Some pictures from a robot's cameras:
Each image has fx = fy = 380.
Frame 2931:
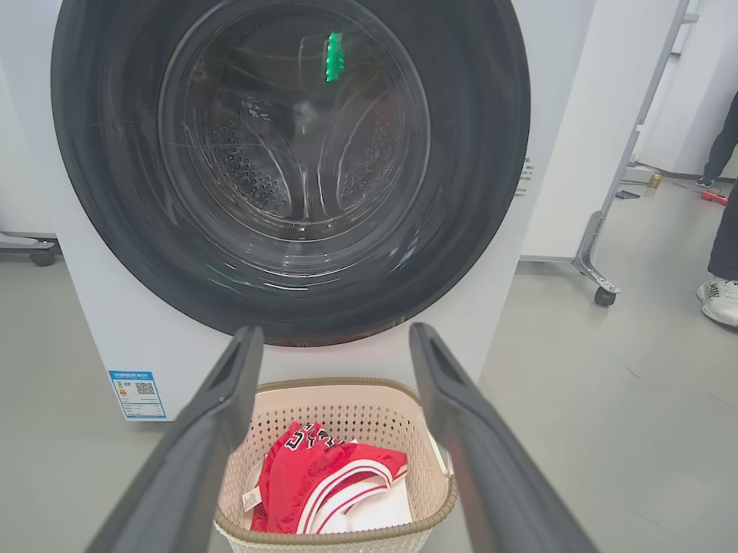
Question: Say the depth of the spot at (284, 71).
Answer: approximately 14.5 inches

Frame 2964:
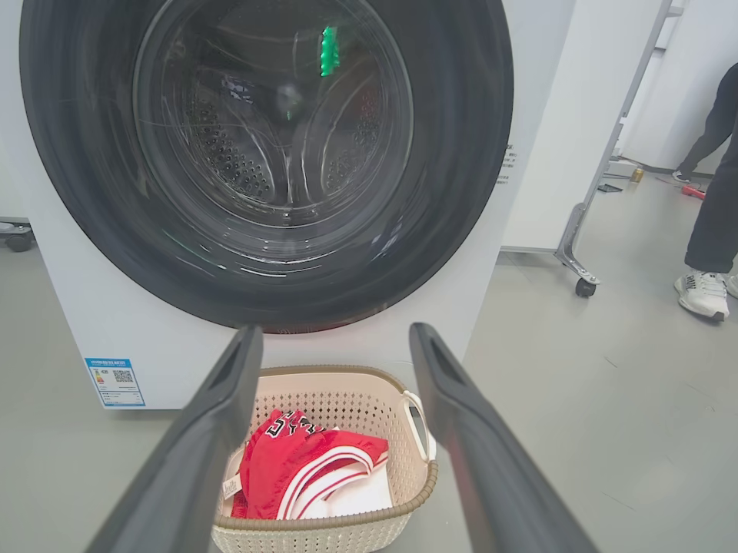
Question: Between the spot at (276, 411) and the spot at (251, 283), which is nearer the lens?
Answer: the spot at (251, 283)

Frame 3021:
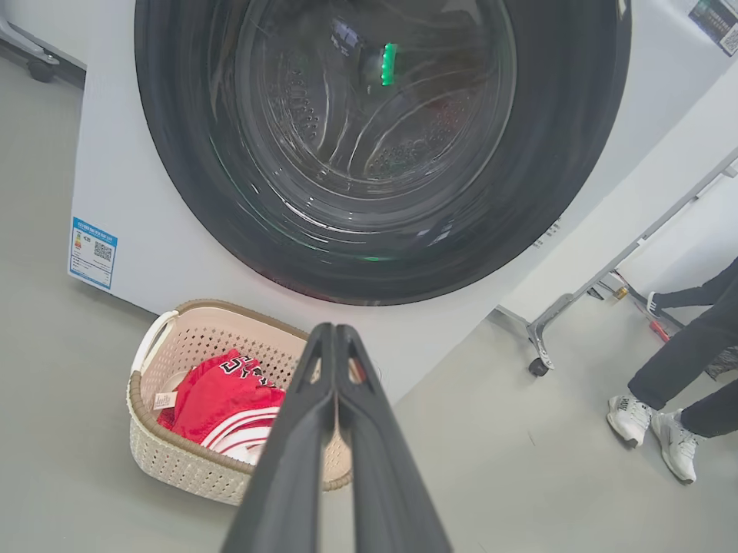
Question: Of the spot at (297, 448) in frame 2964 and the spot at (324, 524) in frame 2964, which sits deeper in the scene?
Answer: the spot at (297, 448) in frame 2964

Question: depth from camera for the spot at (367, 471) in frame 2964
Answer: approximately 17.8 inches

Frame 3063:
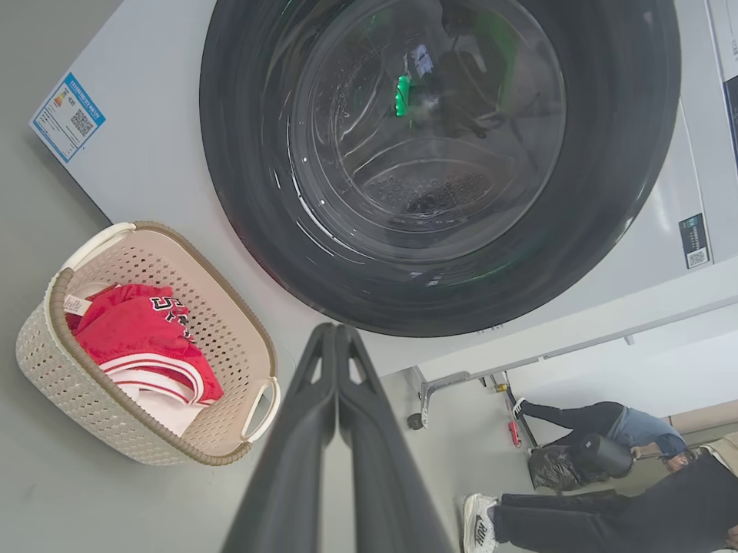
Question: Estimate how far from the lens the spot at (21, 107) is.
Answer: approximately 17.2 inches

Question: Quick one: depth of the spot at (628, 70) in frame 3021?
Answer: approximately 12.7 inches

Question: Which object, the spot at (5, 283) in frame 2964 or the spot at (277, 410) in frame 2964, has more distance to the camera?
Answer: the spot at (5, 283) in frame 2964

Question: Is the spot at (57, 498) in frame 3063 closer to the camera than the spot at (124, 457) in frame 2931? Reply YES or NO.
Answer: YES

